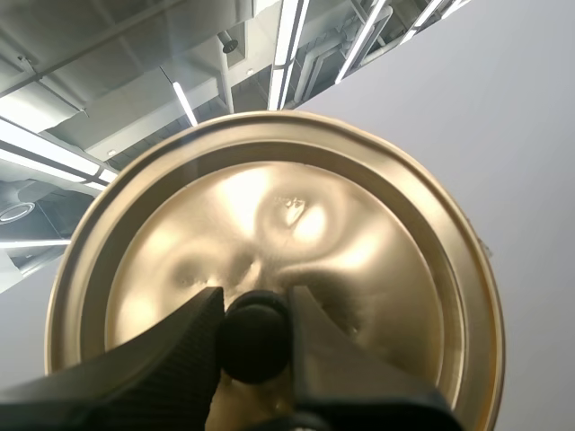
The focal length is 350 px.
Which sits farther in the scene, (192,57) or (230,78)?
(230,78)

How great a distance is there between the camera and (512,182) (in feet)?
1.318

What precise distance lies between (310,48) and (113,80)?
1776mm

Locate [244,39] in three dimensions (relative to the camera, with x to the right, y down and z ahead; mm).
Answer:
(-373, -1323, 2645)

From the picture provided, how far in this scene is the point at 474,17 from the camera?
40.8cm

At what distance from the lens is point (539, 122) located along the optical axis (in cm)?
40.7

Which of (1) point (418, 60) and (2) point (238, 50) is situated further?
(2) point (238, 50)

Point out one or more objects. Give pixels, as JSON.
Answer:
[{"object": "gold lid", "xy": [269, 261]}]

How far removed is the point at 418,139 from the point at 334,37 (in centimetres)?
327.2

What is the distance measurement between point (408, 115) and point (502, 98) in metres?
0.118

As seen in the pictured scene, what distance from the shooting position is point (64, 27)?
5.919 feet

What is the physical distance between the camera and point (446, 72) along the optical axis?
0.398m

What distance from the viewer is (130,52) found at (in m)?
2.153

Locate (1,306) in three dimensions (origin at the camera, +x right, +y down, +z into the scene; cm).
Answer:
(-26.3, 8.4, 31.2)

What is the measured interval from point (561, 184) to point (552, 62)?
0.480 ft

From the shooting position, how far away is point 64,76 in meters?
2.067

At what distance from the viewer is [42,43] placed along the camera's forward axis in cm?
182.2

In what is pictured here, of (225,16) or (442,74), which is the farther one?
(225,16)
